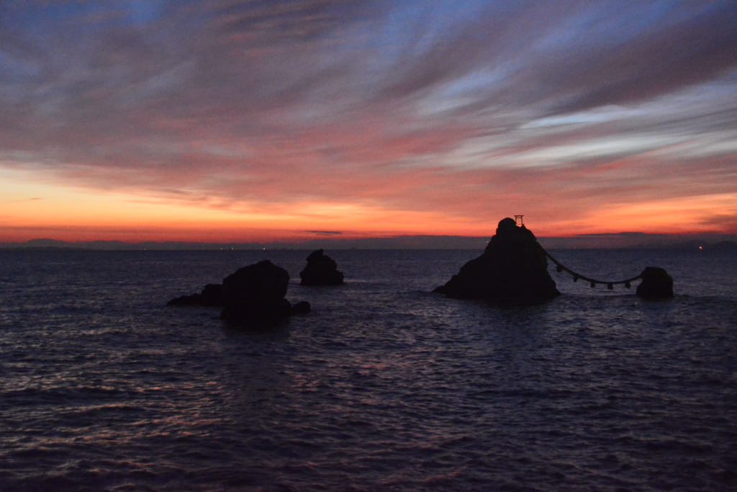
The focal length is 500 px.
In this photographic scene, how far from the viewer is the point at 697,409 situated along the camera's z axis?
65.3ft

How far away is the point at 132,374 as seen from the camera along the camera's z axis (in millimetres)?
26328

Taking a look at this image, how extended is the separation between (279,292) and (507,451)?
3615 centimetres

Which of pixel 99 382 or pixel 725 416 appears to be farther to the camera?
pixel 99 382

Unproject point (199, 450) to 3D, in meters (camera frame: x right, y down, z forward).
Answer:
(-5.36, 6.47, 15.74)

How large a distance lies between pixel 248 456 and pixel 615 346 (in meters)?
27.4

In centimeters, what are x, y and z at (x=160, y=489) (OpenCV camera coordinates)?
(-548, 643, 1314)

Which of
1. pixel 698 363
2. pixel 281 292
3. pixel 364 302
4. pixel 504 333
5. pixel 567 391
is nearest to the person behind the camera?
pixel 567 391

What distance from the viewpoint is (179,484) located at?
1345 centimetres

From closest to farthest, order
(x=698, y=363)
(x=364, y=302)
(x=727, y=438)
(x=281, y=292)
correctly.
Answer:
1. (x=727, y=438)
2. (x=698, y=363)
3. (x=281, y=292)
4. (x=364, y=302)

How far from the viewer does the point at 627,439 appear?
54.3ft

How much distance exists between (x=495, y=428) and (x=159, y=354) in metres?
22.7

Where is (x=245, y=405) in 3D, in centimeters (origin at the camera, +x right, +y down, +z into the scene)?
(-511, 662, 2070)

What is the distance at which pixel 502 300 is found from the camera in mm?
63875

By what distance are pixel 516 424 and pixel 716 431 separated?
6795 millimetres

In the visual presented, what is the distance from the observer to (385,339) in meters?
37.6

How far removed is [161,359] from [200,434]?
1465cm

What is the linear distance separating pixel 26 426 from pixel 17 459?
11.7 ft

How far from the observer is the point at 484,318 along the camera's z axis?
159 feet

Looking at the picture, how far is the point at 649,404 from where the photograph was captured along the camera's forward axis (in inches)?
809

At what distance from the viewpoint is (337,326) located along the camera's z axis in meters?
44.5

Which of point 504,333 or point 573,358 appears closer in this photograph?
point 573,358

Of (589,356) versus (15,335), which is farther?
(15,335)
